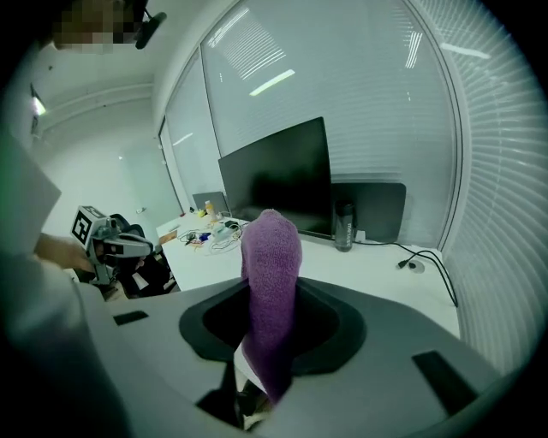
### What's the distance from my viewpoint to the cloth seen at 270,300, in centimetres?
Around 7.6 centimetres

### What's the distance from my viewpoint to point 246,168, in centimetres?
Around 53.9 centimetres

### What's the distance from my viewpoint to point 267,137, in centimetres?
Around 40.6 centimetres

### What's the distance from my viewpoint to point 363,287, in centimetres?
Around 31.5 centimetres

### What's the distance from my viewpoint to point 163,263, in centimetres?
Around 107.7 centimetres

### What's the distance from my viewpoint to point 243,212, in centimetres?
Around 68.7 centimetres

